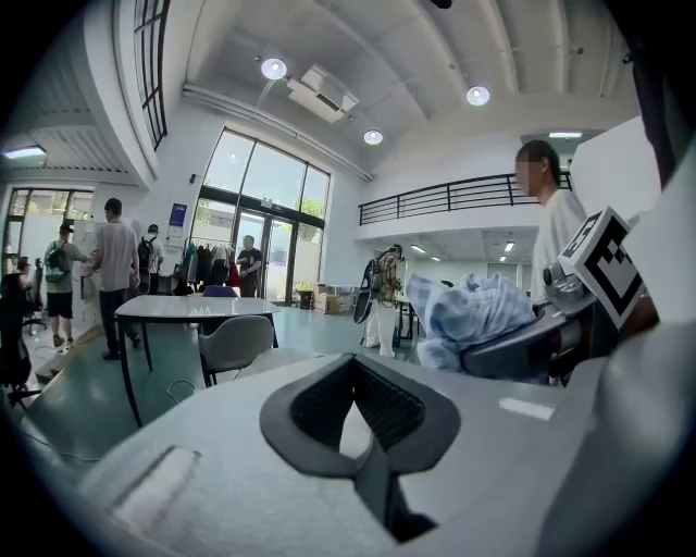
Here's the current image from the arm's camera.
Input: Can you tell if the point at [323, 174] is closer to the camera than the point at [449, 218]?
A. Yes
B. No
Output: B
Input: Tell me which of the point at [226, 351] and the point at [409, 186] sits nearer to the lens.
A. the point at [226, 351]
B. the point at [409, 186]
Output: A
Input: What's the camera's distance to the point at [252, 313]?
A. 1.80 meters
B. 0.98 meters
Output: B
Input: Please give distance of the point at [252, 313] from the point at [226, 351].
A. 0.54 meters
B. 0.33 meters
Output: B
